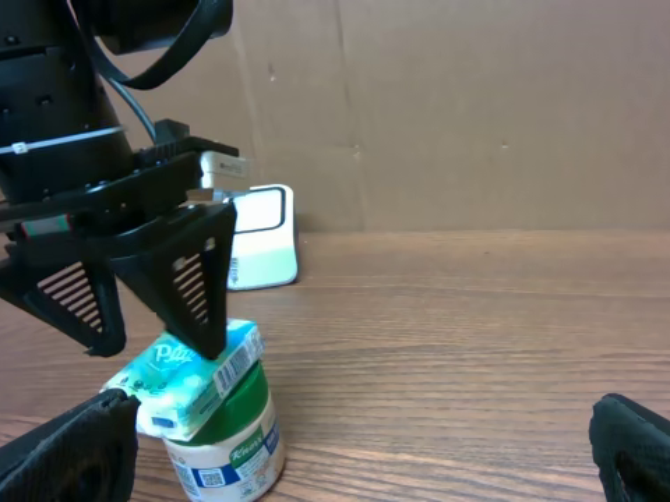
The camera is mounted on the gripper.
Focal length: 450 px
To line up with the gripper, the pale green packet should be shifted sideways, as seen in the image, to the right.
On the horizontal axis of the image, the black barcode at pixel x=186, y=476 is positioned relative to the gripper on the left.
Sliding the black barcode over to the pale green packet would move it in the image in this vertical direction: up.
